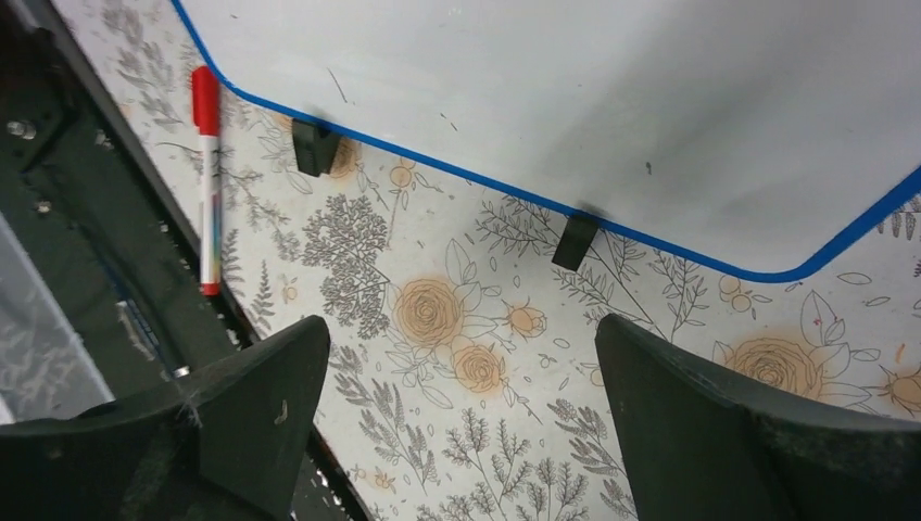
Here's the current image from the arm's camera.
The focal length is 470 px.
Do you have the whiteboard in sight? Answer: yes
Point to a marker, then give the depth in millimeters. Answer: (209, 185), 292 mm
